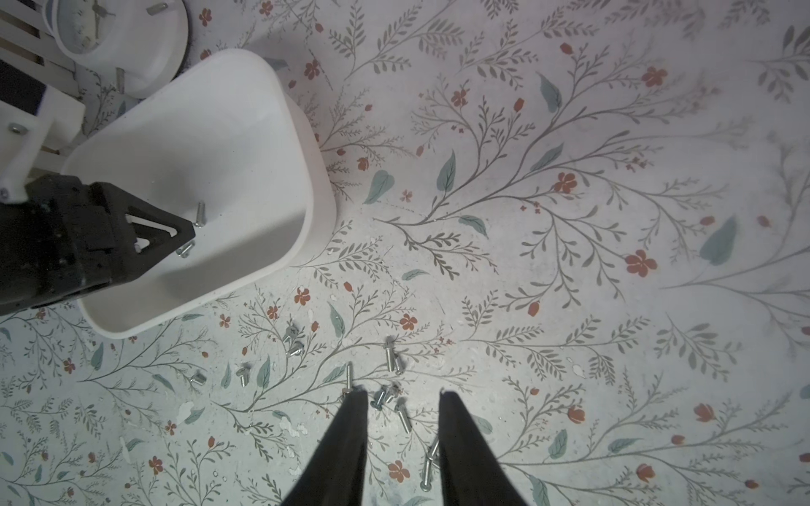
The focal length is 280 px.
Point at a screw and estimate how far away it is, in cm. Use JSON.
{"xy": [400, 405], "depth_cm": 25.0}
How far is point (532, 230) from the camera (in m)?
0.225
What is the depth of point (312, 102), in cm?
27.0
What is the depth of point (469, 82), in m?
0.237
